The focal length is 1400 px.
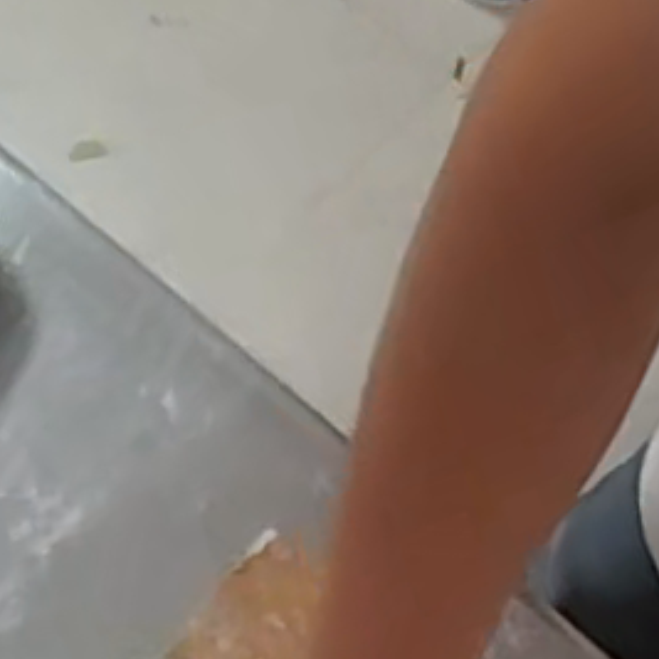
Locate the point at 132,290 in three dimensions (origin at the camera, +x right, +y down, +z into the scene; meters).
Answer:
(-0.109, -0.023, 0.789)

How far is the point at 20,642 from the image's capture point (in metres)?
0.691

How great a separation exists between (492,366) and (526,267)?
0.035 meters

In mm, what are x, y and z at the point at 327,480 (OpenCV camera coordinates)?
(-1, 77, 732)

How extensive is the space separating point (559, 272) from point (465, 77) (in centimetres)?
147.6

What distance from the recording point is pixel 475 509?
45.5 centimetres

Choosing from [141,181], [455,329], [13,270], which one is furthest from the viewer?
[141,181]

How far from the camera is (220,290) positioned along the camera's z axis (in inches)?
71.69

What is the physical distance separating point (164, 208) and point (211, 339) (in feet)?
3.507

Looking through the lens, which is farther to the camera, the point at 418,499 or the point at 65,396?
the point at 65,396

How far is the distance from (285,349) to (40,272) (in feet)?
3.393

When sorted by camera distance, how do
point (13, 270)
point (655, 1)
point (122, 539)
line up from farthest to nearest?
point (13, 270) > point (122, 539) > point (655, 1)

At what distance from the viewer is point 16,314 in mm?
782

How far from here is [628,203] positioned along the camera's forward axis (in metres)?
0.402

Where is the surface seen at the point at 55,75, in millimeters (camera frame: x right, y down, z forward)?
(-361, -335, 1847)

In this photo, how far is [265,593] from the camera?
0.674 m

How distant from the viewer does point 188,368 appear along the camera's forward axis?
0.759 m

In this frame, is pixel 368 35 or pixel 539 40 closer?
pixel 539 40

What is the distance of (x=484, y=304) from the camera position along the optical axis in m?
0.419

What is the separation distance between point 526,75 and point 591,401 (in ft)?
0.370

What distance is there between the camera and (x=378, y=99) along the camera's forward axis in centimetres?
183.0

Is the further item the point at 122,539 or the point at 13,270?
the point at 13,270

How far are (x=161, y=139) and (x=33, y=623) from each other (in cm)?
119.8
